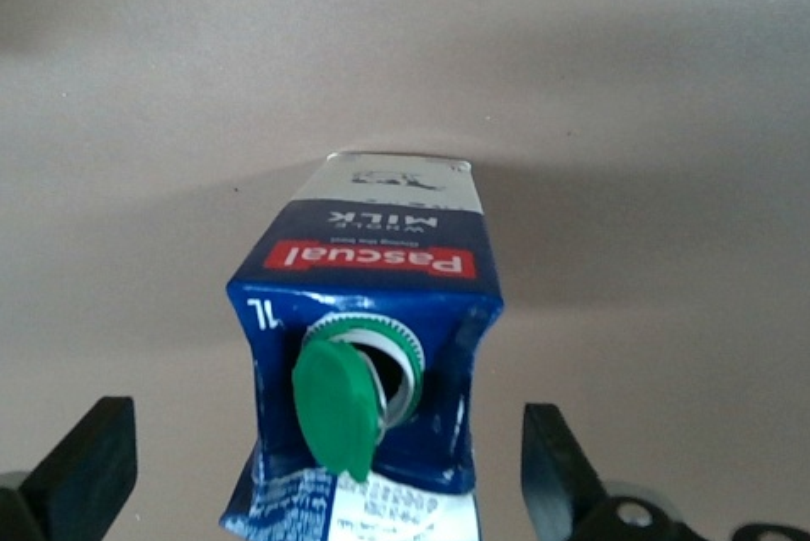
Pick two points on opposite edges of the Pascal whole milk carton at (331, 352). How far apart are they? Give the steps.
True size ≈ 5.6 cm
Edge pixels: (251, 346), (471, 364)
Apparent size = √((471 − 251)² + (364 − 346)²) = 221 px
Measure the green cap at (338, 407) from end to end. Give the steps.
True size ≈ 3.0 cm
Edge pixels: (330, 341), (347, 471)
Apparent size = √((347 − 330)² + (471 − 341)²) = 131 px
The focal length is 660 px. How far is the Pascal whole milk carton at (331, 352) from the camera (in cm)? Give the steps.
Depth = focal length × true size ÷ apparent size = 660 × 5.6 ÷ 221 = 16.7 cm
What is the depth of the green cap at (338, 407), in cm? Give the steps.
Depth = focal length × true size ÷ apparent size = 660 × 3.0 ÷ 131 = 15.1 cm
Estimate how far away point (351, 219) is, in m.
0.22
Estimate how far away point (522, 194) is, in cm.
34.6
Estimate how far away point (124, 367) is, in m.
0.39
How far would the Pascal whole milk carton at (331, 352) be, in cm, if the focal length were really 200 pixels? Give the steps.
Depth = focal length × true size ÷ apparent size = 200 × 5.6 ÷ 221 = 5.1 cm
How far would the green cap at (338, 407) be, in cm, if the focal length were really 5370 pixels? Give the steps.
Depth = focal length × true size ÷ apparent size = 5370 × 3.0 ÷ 131 = 123.0 cm
